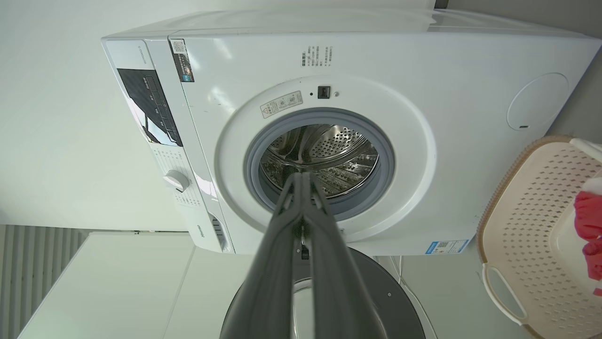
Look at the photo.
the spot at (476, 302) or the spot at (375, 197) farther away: the spot at (476, 302)
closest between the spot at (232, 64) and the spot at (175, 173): the spot at (232, 64)
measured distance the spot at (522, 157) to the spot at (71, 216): 2287 mm
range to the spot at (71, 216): 1543 mm
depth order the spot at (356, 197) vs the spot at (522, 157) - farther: the spot at (356, 197)
